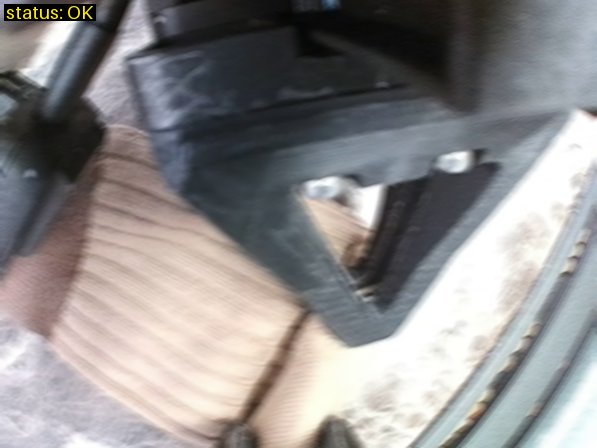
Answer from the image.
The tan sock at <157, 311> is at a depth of 9.7 cm.
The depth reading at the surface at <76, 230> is 9.1 cm.
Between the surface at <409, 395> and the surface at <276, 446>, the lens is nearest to the surface at <276, 446>.
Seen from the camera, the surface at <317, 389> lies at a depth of 8.7 cm.
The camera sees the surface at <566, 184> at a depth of 12.7 cm.
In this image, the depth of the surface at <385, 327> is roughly 8.9 cm.
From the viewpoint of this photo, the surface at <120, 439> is 9.9 cm away.
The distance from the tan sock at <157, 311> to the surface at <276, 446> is 4.9 cm.
